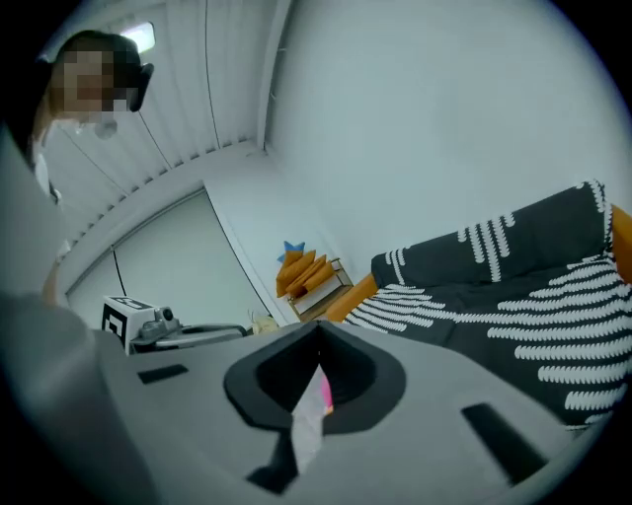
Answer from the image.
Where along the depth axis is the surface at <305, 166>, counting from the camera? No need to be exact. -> 1.5 m
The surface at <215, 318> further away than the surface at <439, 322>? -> yes
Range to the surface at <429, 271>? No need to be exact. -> 0.8 m
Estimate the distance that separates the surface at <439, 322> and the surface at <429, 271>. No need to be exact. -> 0.4 m
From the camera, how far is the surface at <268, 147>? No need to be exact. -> 1.9 m
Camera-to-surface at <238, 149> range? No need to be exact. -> 1.8 m
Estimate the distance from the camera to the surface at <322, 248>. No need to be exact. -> 1.9 m
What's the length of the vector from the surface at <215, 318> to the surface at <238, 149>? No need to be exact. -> 2.3 m
